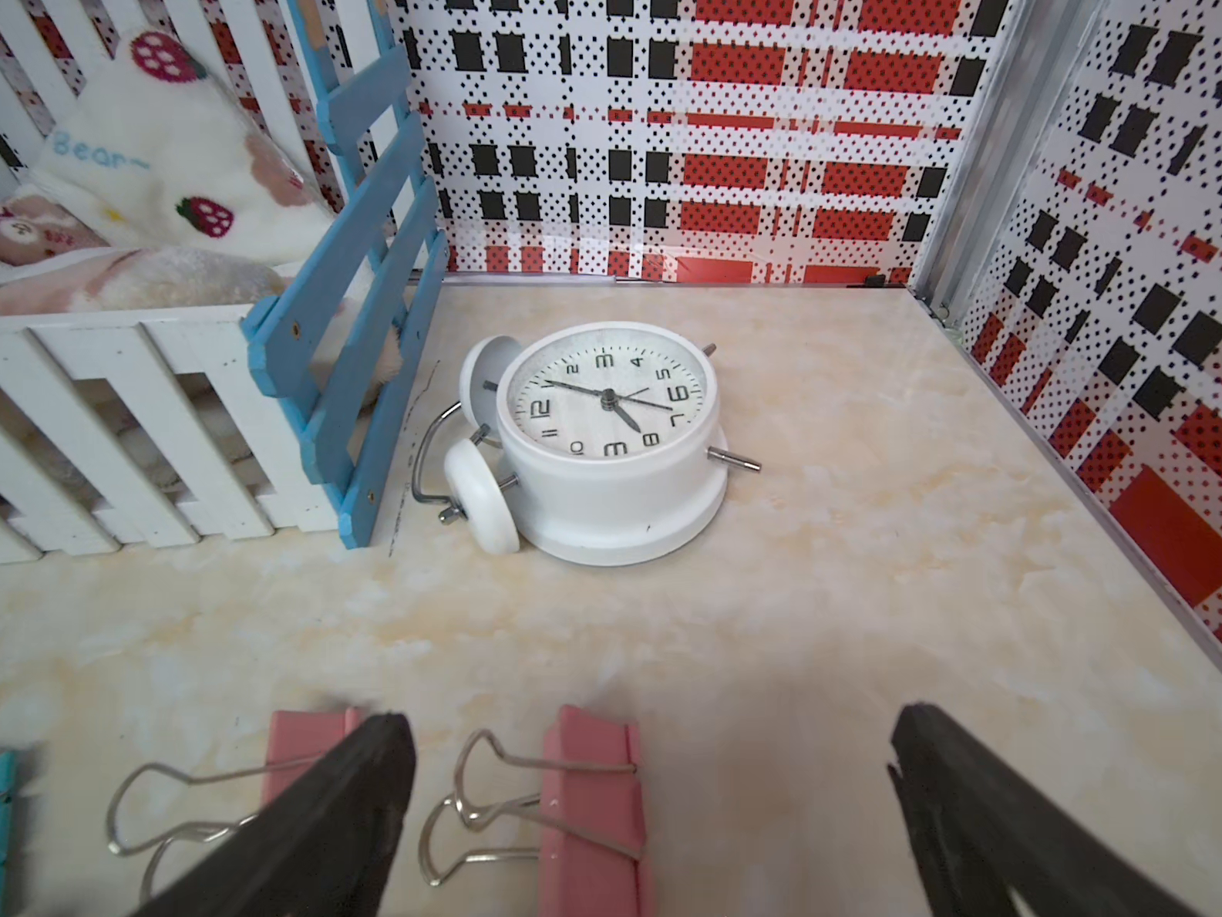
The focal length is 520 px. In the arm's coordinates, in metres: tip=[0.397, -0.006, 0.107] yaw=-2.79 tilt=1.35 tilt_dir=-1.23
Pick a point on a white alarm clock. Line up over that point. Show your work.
White alarm clock: pixel (597, 402)
Where the gripper would land: (638, 893)
Offset right in the image: about -0.022 m
Offset up in the image: about 0.159 m
Image right, in the arm's axes = (cos(yaw), sin(yaw)) = (cos(-2.79), sin(-2.79)) = (-0.939, -0.344)
Image up, in the arm's axes = (-sin(yaw), cos(yaw)) = (0.344, -0.939)
Move = offset right * image right + offset up * image up = -0.022 * (-0.939, -0.344) + 0.159 * (0.344, -0.939) = (0.075, -0.142) m
Target = tip + move = (0.397, -0.006) + (0.075, -0.142) = (0.472, -0.148) m
Length of the move = sqrt(0.075^2 + (-0.142)^2) = 0.161 m
Lined up before moving (within 0.02 m)? 0.161 >= 0.02, so no
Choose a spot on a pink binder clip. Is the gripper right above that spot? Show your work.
Pink binder clip: pixel (592, 843)
Where the gripper would land: (638, 893)
Offset right in the image: about -0.014 m
Offset up in the image: about 0.009 m
Image right, in the arm's axes = (cos(yaw), sin(yaw)) = (cos(-2.79), sin(-2.79)) = (-0.939, -0.344)
Image up, in the arm's axes = (-sin(yaw), cos(yaw)) = (0.344, -0.939)
Move = offset right * image right + offset up * image up = -0.014 * (-0.939, -0.344) + 0.009 * (0.344, -0.939) = (0.016, -0.004) m
Target = tip + move = (0.397, -0.006) + (0.016, -0.004) = (0.413, -0.010) m
Length of the move = sqrt(0.016^2 + (-0.004)^2) = 0.016 m
Lined up (within 0.02 m)? 0.016 < 0.02, so yes
